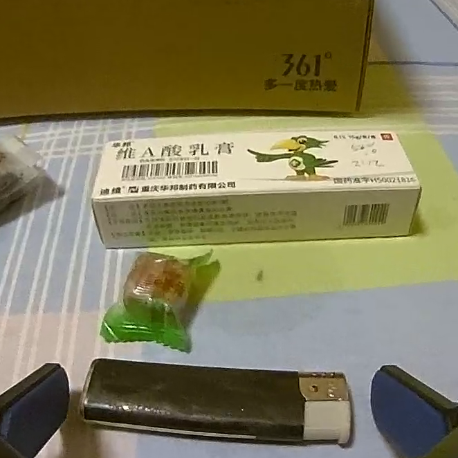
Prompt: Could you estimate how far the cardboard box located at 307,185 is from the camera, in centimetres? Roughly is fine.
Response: 19 cm

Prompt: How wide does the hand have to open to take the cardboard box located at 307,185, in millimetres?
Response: 46 mm

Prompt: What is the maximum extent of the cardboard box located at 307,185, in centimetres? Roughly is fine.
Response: 12 cm

